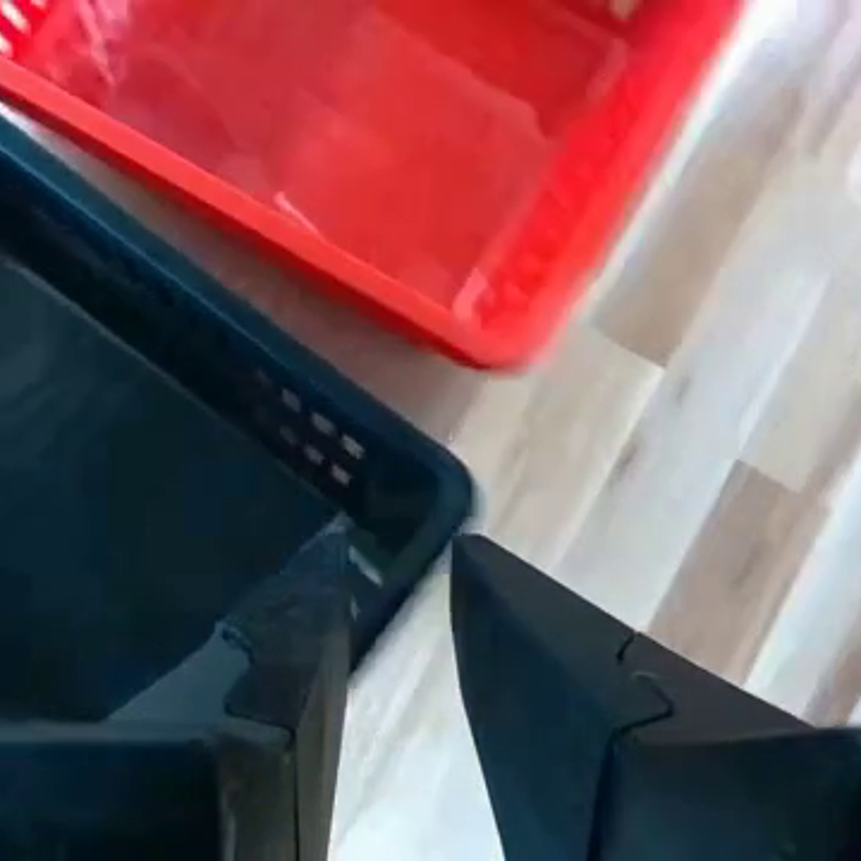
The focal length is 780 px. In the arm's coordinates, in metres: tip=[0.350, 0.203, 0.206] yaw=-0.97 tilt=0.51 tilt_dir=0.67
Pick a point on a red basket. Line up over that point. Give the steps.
Red basket: at (414, 135)
Spot straight below the gripper: (411, 571)
Offset right in the picture ≈ 0.004 m
Offset up in the picture ≈ 0.105 m
Picture right, in the arm's axes = (cos(yaw), sin(yaw)) = (cos(-0.97), sin(-0.97)) = (0.565, -0.825)
Picture up, in the arm's axes = (-sin(yaw), cos(yaw)) = (0.825, 0.565)
Move = offset right × picture right + offset up × picture up = 0.004 × (0.565, -0.825) + 0.105 × (0.825, 0.565) = (0.089, 0.056) m
New position = tip + move = (0.350, 0.203) + (0.089, 0.056) = (0.439, 0.259) m
Distance to move = √(0.089² + 0.056²) = 0.105 m
Already lined up (within 0.02 m)? 0.105 ≥ 0.02, so no
